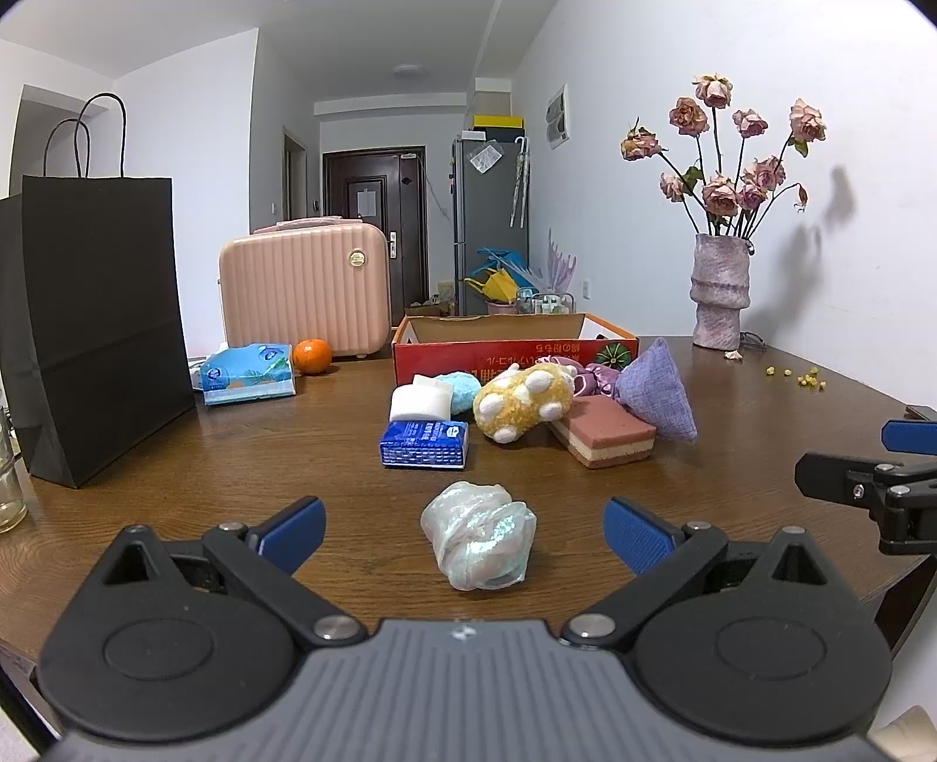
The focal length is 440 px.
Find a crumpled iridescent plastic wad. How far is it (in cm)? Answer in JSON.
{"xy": [479, 534], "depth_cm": 23.4}
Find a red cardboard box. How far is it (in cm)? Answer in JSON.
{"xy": [515, 350], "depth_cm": 55.3}
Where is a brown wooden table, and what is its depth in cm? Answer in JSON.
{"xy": [761, 411], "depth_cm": 48.9}
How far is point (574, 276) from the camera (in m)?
2.321
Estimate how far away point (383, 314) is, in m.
0.743
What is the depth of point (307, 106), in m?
3.614
